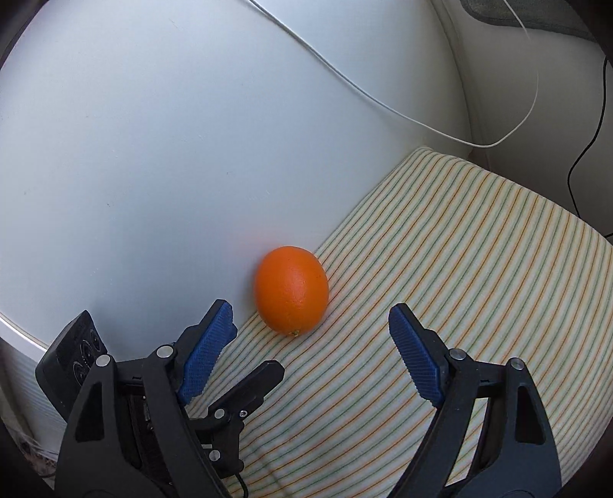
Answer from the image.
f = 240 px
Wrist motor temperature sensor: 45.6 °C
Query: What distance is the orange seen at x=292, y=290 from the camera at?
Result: 16.8 cm.
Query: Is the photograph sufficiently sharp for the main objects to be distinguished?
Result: Yes, the main objects appear clear and in focus.
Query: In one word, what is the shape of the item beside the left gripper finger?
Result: Round
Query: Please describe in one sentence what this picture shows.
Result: A black gripper with blue pads on its fingers is positioned above a striped surface on which an orange rests beside a pale wall or panel.
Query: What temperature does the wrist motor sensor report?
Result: 45.6 °C
